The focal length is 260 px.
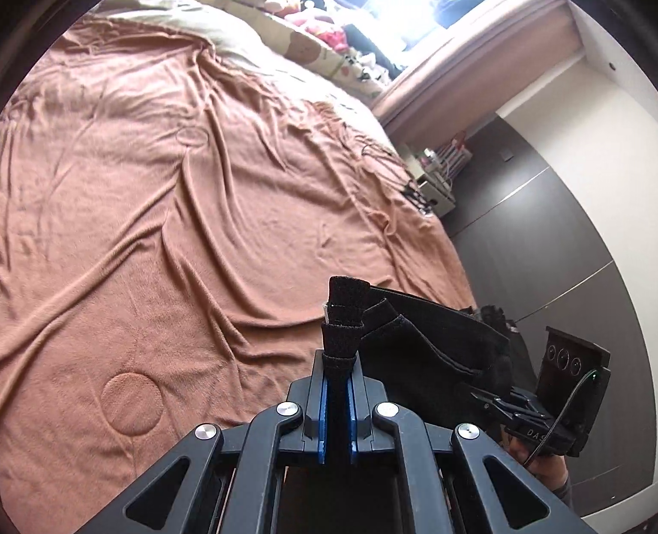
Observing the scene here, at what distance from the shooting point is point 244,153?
39.9 cm

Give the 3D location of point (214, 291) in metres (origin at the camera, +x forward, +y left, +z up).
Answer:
(0.261, 0.122, -0.024)

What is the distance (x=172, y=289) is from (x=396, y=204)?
1.828 feet

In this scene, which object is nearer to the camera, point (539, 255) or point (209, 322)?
point (209, 322)

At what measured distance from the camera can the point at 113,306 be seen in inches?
7.05

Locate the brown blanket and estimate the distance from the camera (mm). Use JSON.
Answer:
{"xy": [160, 227], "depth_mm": 254}

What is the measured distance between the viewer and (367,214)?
567 millimetres

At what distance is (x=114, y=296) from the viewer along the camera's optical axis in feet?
0.60

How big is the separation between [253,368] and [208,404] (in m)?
0.06

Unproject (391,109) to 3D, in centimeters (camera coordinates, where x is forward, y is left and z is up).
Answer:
(131.6, -35.5, 93.3)

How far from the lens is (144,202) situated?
0.824ft

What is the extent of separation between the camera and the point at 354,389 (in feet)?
0.28

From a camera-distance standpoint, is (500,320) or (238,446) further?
(500,320)

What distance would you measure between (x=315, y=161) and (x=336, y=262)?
23.7 cm

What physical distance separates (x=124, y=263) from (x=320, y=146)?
0.46 meters

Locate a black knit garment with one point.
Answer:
[431, 351]

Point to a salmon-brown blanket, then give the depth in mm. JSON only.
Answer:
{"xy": [182, 197], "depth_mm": 296}

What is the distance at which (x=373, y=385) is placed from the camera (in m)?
0.09

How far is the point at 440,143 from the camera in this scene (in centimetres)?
157.6

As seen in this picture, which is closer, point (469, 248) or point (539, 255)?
point (539, 255)
